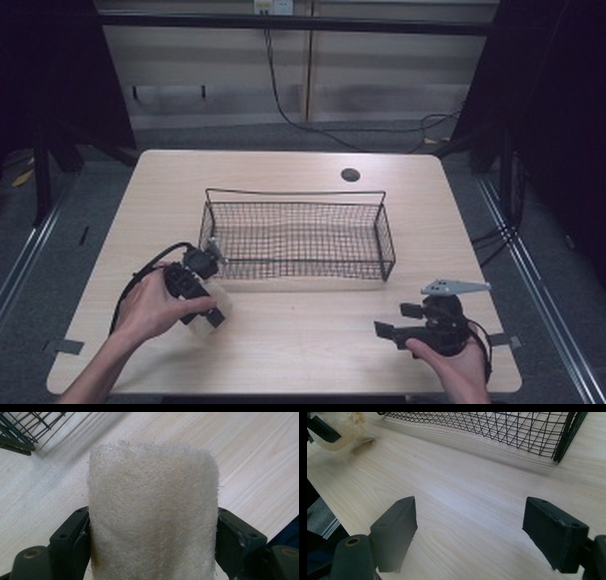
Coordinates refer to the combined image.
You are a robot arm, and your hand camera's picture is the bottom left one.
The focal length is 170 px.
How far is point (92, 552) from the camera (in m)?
0.08
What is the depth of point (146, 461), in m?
0.07
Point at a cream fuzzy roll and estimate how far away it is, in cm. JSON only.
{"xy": [154, 521], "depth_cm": 6.8}
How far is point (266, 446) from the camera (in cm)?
15.4
